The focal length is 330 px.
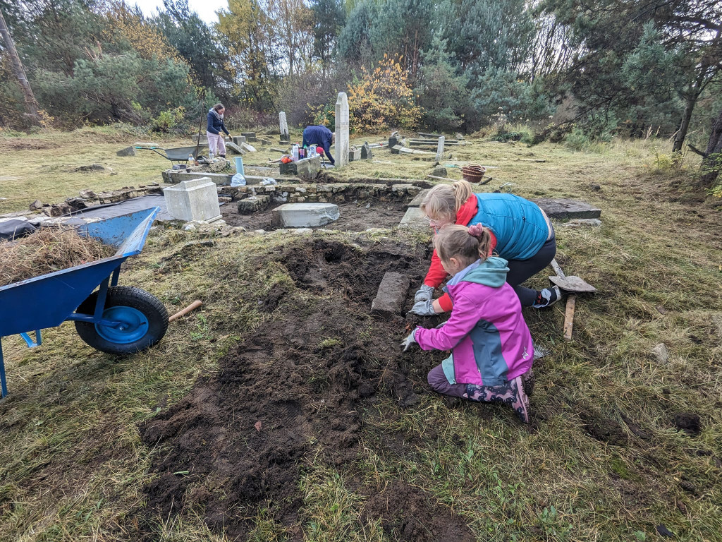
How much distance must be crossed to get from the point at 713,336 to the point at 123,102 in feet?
88.8

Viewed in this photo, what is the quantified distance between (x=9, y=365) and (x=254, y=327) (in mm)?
1888

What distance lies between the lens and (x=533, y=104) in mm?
9875

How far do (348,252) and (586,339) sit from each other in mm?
2667

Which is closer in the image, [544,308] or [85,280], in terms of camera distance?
[85,280]

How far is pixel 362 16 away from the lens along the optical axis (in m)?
24.3

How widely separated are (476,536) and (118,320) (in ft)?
8.92

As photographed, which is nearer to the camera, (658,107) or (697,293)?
(697,293)

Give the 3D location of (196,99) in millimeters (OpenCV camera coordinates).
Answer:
(-12206, -12729, 24438)

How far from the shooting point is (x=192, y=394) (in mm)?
2244

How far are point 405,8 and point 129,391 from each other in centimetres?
2691

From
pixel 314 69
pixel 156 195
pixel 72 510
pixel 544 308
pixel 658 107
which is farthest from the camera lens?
pixel 314 69

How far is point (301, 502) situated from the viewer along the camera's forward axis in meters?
1.64

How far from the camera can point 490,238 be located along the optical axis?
2.16 m

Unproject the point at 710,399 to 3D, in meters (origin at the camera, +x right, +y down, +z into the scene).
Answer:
(2.32, 0.85, 2.19)

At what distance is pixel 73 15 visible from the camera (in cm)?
2139

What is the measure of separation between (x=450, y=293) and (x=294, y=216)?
14.4 ft

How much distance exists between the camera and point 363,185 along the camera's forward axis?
25.7ft

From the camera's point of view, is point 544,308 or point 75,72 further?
point 75,72

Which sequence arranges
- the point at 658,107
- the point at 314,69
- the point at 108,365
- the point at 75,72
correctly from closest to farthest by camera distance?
the point at 108,365 < the point at 658,107 < the point at 75,72 < the point at 314,69

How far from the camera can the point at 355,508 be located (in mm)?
1622

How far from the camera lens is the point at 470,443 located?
194 cm

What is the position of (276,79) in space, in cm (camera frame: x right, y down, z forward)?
(-763, -1733, 2984)
